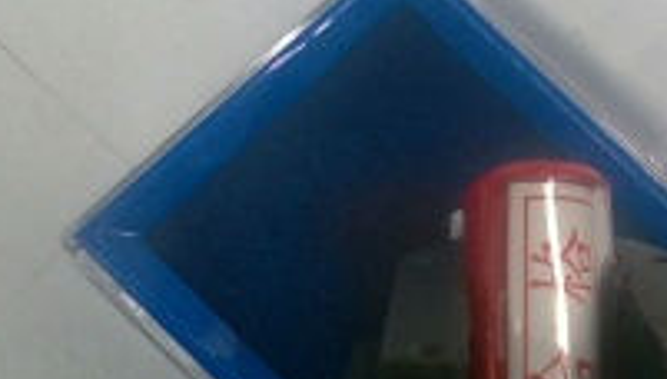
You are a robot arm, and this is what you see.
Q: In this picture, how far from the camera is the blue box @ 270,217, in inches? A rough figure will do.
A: 5 in
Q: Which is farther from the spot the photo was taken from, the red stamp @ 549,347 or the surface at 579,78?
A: the surface at 579,78
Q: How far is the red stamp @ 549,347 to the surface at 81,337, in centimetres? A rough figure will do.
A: 10 cm
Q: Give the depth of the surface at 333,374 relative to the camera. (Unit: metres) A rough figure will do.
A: 0.13 m
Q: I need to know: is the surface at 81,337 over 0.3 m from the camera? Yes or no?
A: no
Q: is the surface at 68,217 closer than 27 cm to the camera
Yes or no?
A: yes
